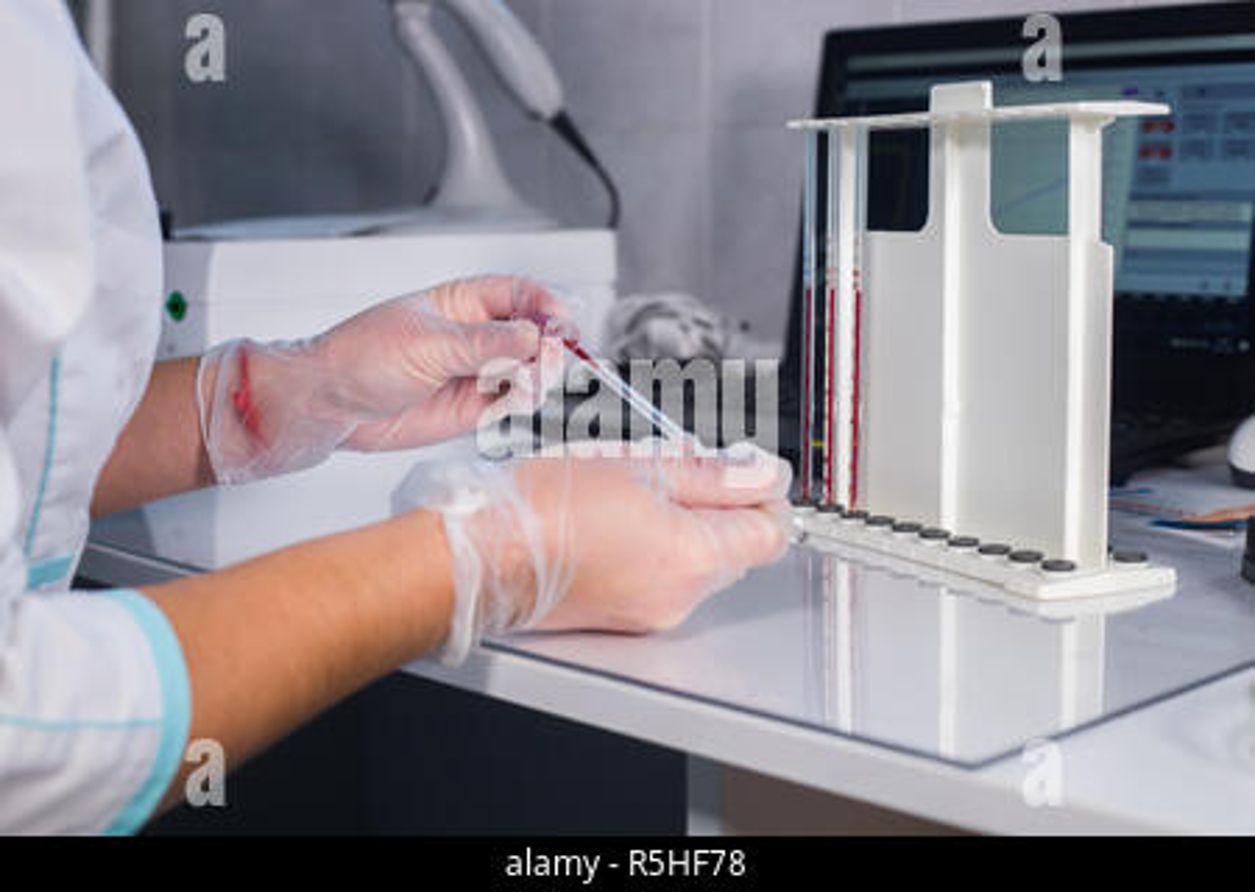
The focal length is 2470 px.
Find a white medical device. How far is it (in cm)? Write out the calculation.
Location: (960, 360)
Endpoints: (932, 93), (994, 583)
Size in pixels = sqrt((994 - 932)^2 + (583 - 93)^2) = 494 px
Real size: about 21.3 cm
Depth = focal length * real size / size in pixels = 2470 * 21.3 / 494 = 106.5 cm
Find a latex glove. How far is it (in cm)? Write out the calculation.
Location: (598, 536)
Endpoints: (453, 553), (785, 517)
Size in pixels = sqrt((785 - 453)^2 + (553 - 517)^2) = 334 px
Real size: about 13.1 cm
Depth = focal length * real size / size in pixels = 2470 * 13.1 / 334 = 96.9 cm
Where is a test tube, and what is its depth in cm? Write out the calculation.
Location: (810, 321)
Endpoints: (807, 500), (812, 132)
Size in pixels = sqrt((812 - 807)^2 + (500 - 132)^2) = 368 px
Real size: about 17.3 cm
Depth = focal length * real size / size in pixels = 2470 * 17.3 / 368 = 116.1 cm
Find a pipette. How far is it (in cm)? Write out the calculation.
Location: (628, 394)
Endpoints: (564, 338), (690, 439)
Size in pixels = sqrt((690 - 564)^2 + (439 - 338)^2) = 161 px
Real size: about 7.0 cm
Depth = focal length * real size / size in pixels = 2470 * 7.0 / 161 = 107.4 cm
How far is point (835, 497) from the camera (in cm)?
113.2
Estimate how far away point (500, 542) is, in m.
0.950
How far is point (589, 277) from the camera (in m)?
1.501
